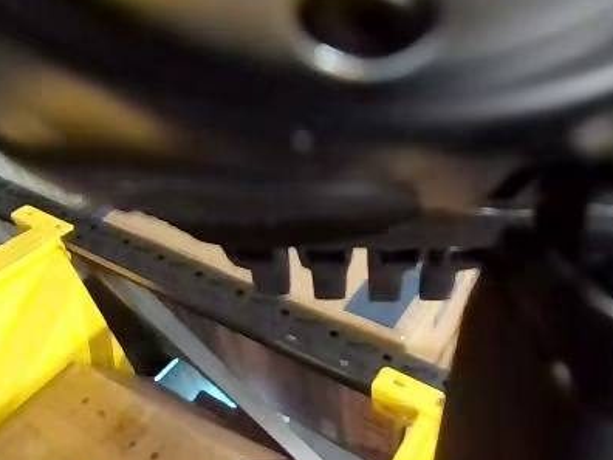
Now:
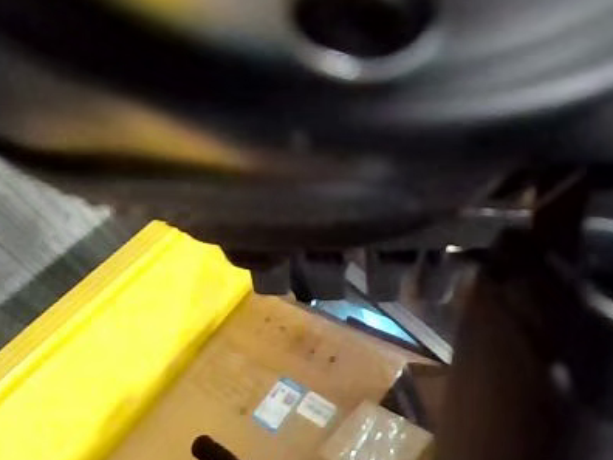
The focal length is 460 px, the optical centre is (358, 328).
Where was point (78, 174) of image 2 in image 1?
on the gripper
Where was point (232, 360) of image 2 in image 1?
[30, 450]
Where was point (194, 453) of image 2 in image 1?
out of view
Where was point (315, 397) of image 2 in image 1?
out of view
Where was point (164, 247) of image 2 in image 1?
out of view
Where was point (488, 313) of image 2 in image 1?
on the gripper
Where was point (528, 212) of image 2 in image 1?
on the gripper
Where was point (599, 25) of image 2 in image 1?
moved
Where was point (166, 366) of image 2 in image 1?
out of view
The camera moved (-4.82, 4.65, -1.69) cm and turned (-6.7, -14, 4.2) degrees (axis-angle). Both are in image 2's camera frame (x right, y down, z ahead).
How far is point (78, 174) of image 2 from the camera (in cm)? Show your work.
In image 1: it moves with the camera, so can't triangulate
Estimated depth: about 5.2 cm
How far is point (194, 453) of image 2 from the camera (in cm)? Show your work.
In image 1: out of view, so can't triangulate
Estimated depth: about 52.3 cm
